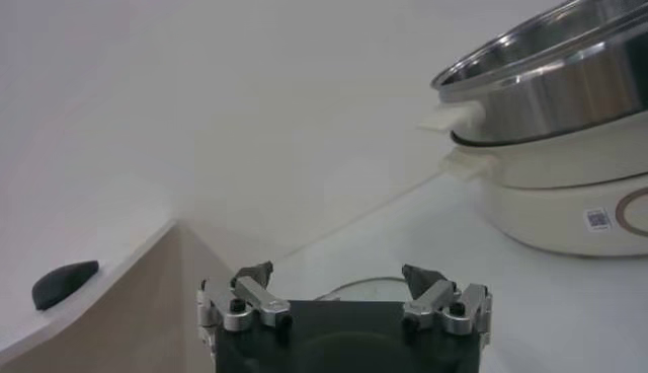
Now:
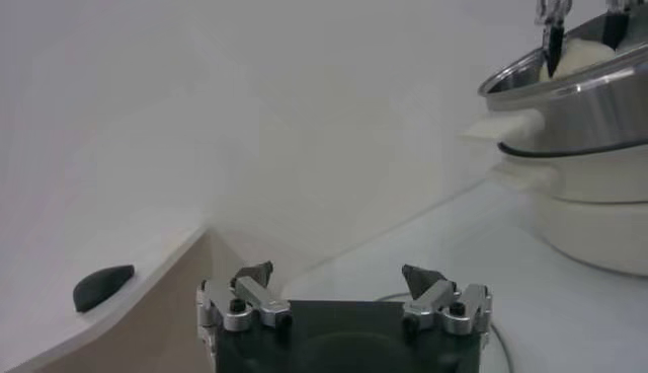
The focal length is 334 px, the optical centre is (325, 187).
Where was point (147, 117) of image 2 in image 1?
[109, 110]
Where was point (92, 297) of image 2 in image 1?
[53, 295]
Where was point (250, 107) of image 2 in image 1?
[216, 100]
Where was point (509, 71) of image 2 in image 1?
[461, 64]
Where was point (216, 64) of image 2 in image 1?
[179, 56]
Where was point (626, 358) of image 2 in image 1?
[557, 329]
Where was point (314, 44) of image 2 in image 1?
[279, 36]
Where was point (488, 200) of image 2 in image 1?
[451, 189]
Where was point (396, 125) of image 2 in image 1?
[362, 117]
